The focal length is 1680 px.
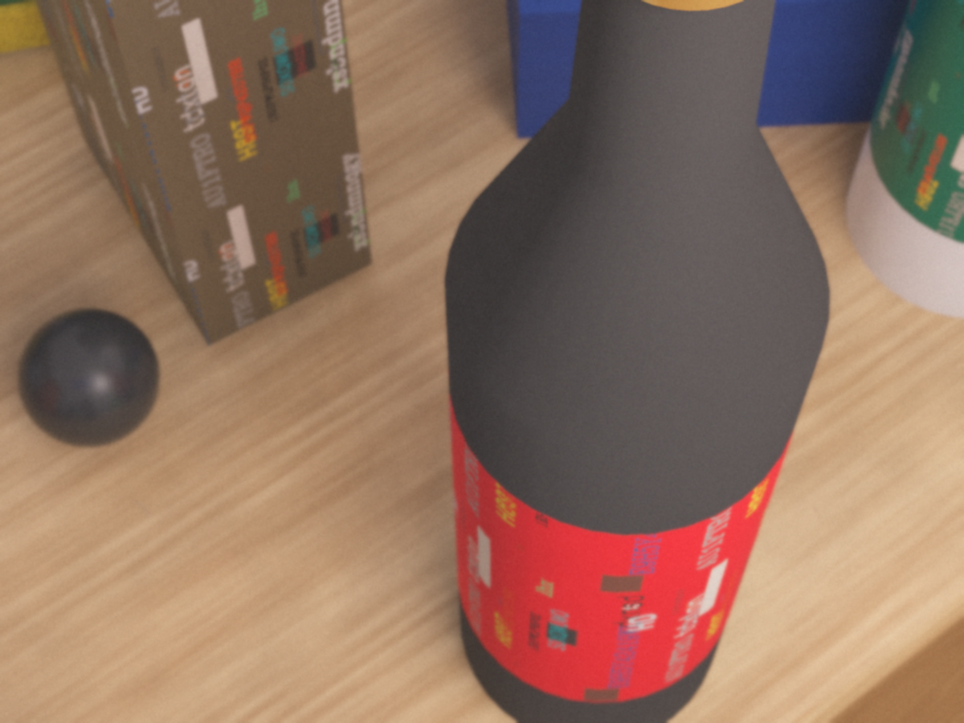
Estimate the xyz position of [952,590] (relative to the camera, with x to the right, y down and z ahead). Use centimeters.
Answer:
(13.9, 6.8, 49.7)

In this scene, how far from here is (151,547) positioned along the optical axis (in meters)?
0.505

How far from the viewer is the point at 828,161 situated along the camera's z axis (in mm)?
573

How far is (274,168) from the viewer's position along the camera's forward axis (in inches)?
18.97

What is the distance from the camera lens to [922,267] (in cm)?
52.7

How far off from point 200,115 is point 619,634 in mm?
176

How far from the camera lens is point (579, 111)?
27.3 centimetres

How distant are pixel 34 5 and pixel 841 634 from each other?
1.119ft

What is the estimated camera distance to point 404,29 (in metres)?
0.602

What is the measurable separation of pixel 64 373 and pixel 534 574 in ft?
0.588

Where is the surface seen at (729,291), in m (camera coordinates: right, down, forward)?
(0.043, -0.012, 0.293)

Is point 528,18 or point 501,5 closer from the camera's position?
point 528,18

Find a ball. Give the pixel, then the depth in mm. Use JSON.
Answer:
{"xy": [88, 377], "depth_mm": 488}

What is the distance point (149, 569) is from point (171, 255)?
9.5cm

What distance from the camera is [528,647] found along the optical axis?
0.418 meters

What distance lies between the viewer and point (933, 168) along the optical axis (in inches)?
19.29

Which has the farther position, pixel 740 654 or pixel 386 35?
pixel 386 35

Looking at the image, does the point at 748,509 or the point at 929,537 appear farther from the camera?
the point at 929,537
